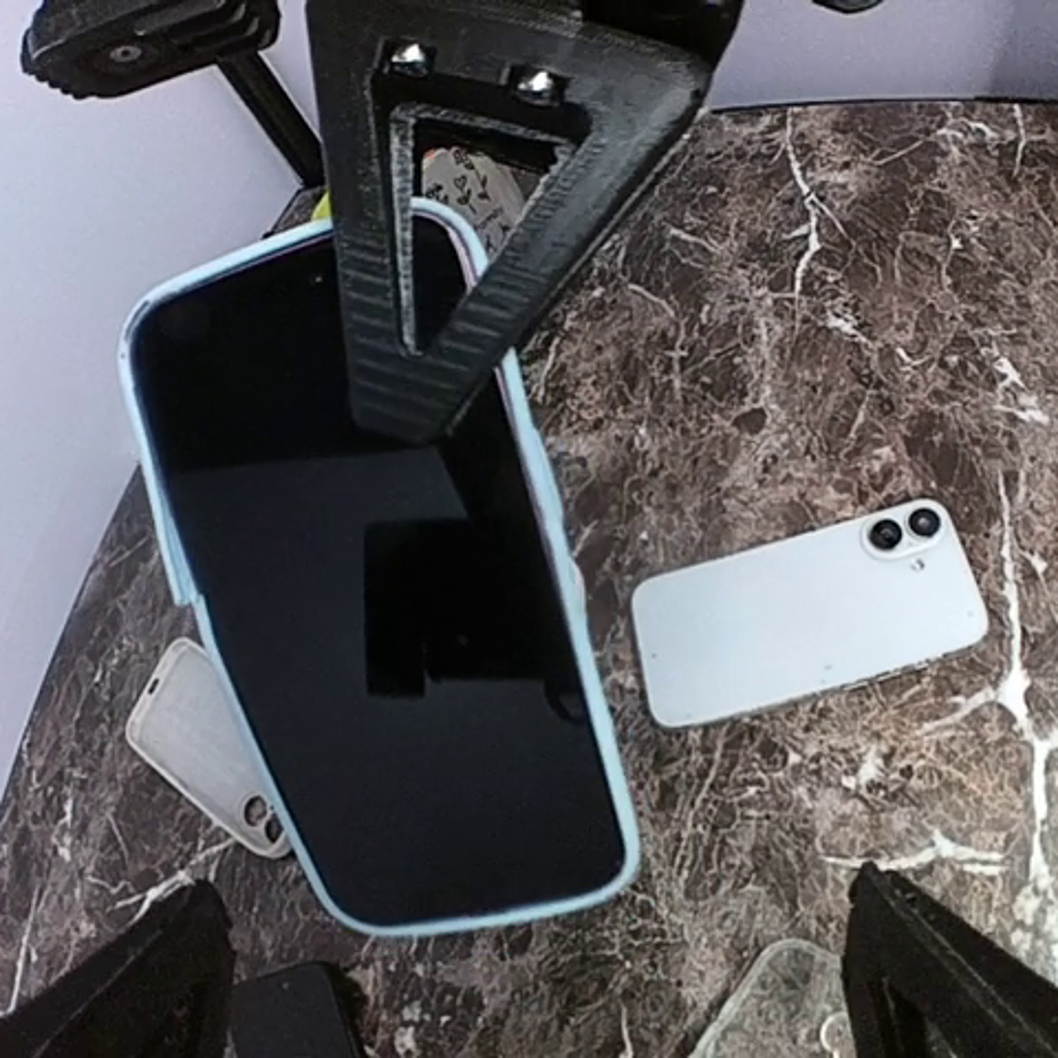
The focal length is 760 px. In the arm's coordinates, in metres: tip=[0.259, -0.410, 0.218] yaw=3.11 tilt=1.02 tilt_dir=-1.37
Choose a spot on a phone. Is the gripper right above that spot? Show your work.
Phone: at (856, 600)
Where the gripper would land: (730, 936)
Gap right in the image: about 0.067 m
Gap up in the image: about 0.125 m
Image right, in the arm's axes = (cos(yaw), sin(yaw)) = (cos(3.11), sin(3.11)) = (-1.000, 0.032)
Image up, in the arm's axes = (-sin(yaw), cos(yaw)) = (-0.032, -1.000)
Move = gap right * image right + gap up * image up = 0.067 * (-1.000, 0.032) + 0.125 * (-0.032, -1.000) = (-0.071, -0.123) m
Goal = tip + move = (0.259, -0.410) + (-0.071, -0.123) = (0.188, -0.533) m
Length of the move = sqrt((-0.071)^2 + (-0.123)^2) = 0.142 m
Lined up (within 0.02 m)? 0.142 >= 0.02, so no
